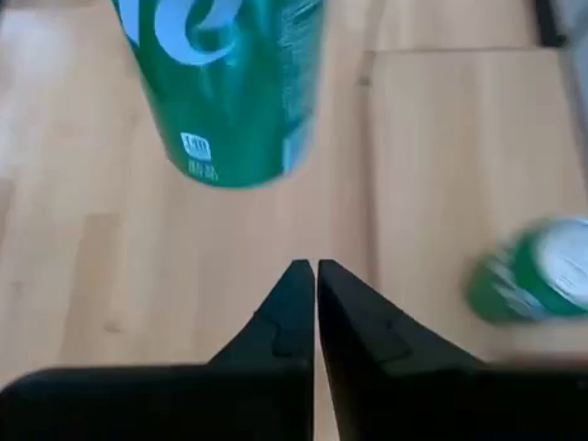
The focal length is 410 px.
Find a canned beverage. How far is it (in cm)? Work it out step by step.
Location: (558, 275)
Edge pixels: (544, 221), (553, 316)
Size in the image = sqrt((553 - 544)**2 + (316 - 221)**2) = 95 px
Real size ~ 6.0 cm
Distance = focal length * real size / size in the image = 410 * 6.0 / 95 = 25.9 cm
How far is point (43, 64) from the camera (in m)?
0.55
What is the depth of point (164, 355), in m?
0.42
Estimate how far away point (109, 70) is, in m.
0.54
